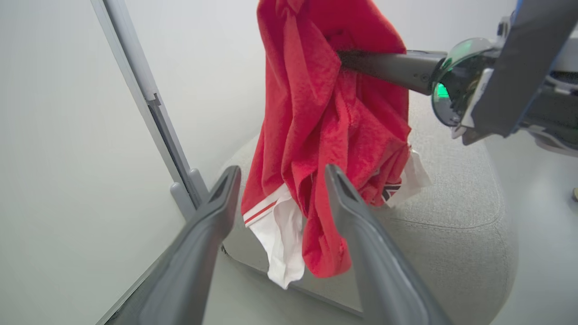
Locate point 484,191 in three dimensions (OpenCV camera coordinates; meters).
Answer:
(0.283, 0.053, 0.311)

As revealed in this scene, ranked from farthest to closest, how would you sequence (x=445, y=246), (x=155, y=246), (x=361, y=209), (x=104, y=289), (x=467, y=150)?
(x=155, y=246)
(x=104, y=289)
(x=467, y=150)
(x=445, y=246)
(x=361, y=209)

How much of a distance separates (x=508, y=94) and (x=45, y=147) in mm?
657

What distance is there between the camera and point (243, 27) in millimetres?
908

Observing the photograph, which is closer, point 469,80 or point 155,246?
point 469,80

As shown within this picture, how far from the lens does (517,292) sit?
45.9 centimetres

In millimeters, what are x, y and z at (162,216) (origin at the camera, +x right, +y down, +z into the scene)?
(-377, 183, 651)

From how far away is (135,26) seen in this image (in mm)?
537

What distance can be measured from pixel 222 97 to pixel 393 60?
76.7 cm

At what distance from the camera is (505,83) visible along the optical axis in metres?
0.11

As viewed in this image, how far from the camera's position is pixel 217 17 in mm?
774

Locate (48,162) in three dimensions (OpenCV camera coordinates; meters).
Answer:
(-0.474, 0.015, 0.409)

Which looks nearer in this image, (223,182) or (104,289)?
(223,182)

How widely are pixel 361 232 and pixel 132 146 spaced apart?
65.0 cm

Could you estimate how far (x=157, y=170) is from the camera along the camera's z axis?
62.8 centimetres

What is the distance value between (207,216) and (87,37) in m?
0.62

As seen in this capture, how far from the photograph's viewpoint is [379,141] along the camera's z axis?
0.17 m

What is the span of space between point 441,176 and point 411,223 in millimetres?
94

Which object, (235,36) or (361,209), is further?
(235,36)

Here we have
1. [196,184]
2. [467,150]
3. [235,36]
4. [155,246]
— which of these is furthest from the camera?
[235,36]

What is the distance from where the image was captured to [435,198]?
310 mm

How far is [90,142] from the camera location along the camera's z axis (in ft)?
1.56

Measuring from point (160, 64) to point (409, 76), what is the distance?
664mm
